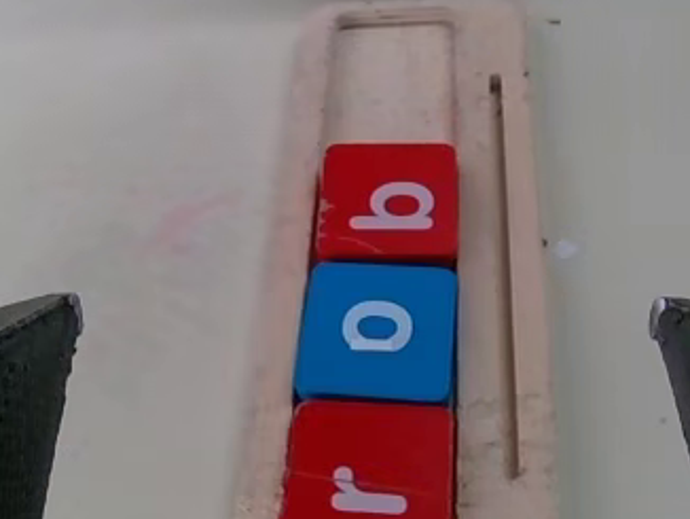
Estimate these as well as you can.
Q1. Compare the depth of the point at (597,153) and the point at (542,376). Which is farther?
A1. point at (597,153)

Q2. From the camera's point of view, how much farther is the point at (221,231) than the point at (49,318)? Give it in centimeters. No need to be exact.
A2. 11

Q3. How far away from the viewer does the point at (551,98) sit? Give it in centimeters. No need to be exact.
A3. 21

Q4. Tell me how far into the scene the point at (426,287) sits, measured from the camera. Give it in centimeters. No need to be exact.
A4. 17

Q5. Let me know the depth of the point at (233,149). Give it in centimeters. No need to be exact.
A5. 21

